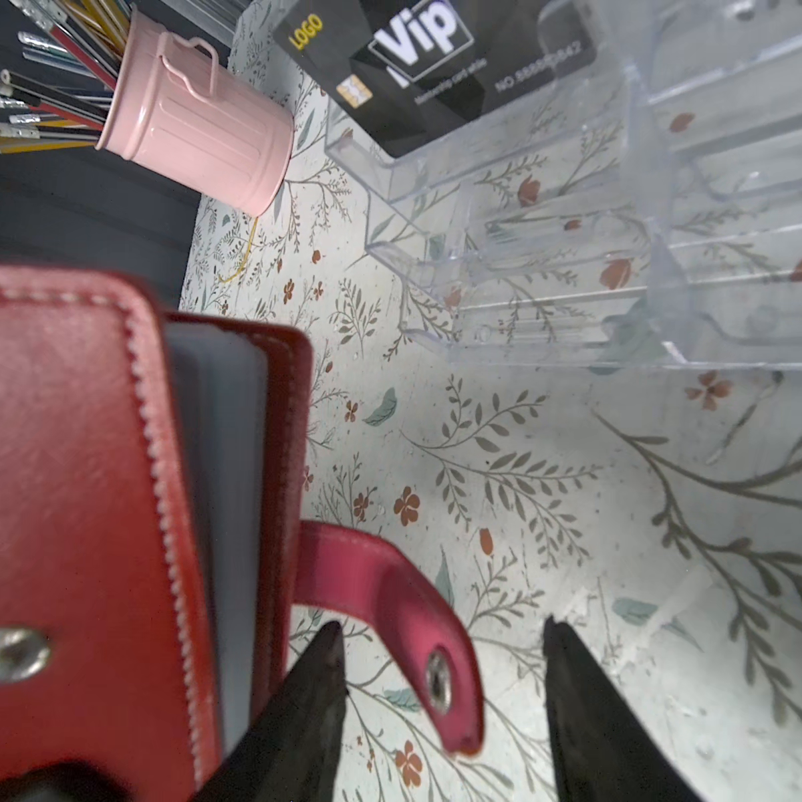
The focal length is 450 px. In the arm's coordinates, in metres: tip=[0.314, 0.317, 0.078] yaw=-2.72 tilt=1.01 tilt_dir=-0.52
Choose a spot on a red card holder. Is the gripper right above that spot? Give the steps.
Red card holder: at (9, 502)
Going straight down, the gripper lands at: (453, 650)
Gap right in the image ≈ -0.009 m
Gap up in the image ≈ 0.025 m
Image right, in the arm's axes = (cos(yaw), sin(yaw)) = (cos(-2.72), sin(-2.72)) = (-0.912, -0.409)
Image up, in the arm's axes = (-sin(yaw), cos(yaw)) = (0.409, -0.912)
Move = gap right * image right + gap up * image up = -0.009 * (-0.912, -0.409) + 0.025 * (0.409, -0.912) = (0.018, -0.019) m
Target = tip + move = (0.314, 0.317) + (0.018, -0.019) = (0.332, 0.298) m
Distance to move = sqrt(0.018^2 + (-0.019)^2) = 0.026 m
Lined up (within 0.02 m)? 0.026 >= 0.02, so no
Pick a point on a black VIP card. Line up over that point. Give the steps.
Black VIP card: at (419, 65)
Going straight down, the gripper lands at: (453, 650)
Gap right in the image ≈ -0.004 m
Gap up in the image ≈ 0.144 m
Image right, in the arm's axes = (cos(yaw), sin(yaw)) = (cos(-2.72), sin(-2.72)) = (-0.912, -0.409)
Image up, in the arm's axes = (-sin(yaw), cos(yaw)) = (0.409, -0.912)
Move = gap right * image right + gap up * image up = -0.004 * (-0.912, -0.409) + 0.144 * (0.409, -0.912) = (0.063, -0.130) m
Target = tip + move = (0.314, 0.317) + (0.063, -0.130) = (0.377, 0.187) m
Distance to move = sqrt(0.063^2 + (-0.130)^2) = 0.144 m
Lined up to begin with (within 0.02 m)? 0.144 >= 0.02, so no
